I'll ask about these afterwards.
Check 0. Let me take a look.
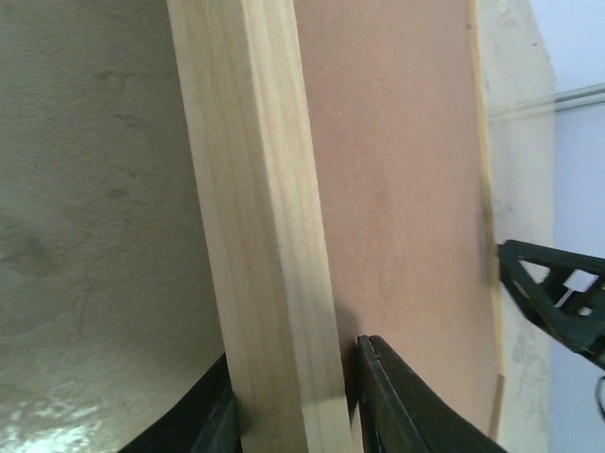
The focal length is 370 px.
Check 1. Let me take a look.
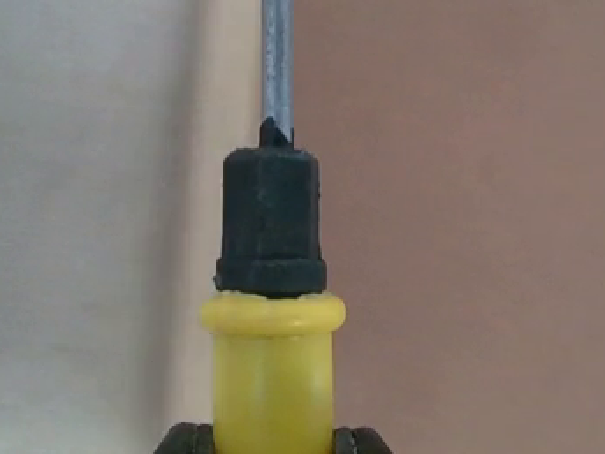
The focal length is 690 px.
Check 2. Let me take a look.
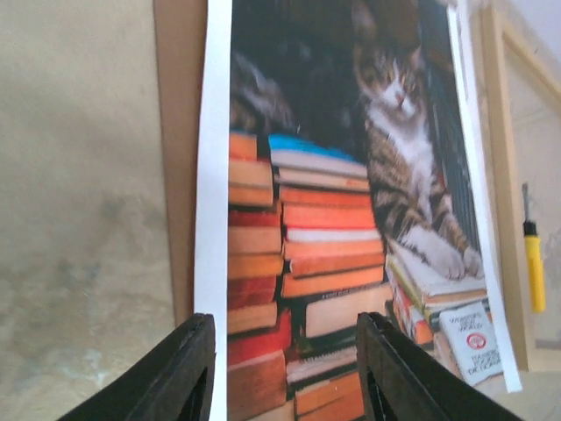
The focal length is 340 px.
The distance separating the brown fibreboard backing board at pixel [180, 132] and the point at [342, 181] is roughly 11 cm.
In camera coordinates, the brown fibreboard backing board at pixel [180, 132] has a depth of 17 cm.
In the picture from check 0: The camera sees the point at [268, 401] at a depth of 7 cm.
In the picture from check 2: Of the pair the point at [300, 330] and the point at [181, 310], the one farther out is the point at [300, 330].
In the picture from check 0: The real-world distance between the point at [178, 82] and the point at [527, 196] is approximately 50 cm.
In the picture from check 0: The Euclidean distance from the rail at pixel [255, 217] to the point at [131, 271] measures 7 cm.
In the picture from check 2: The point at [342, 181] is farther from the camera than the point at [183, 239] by 7 cm.
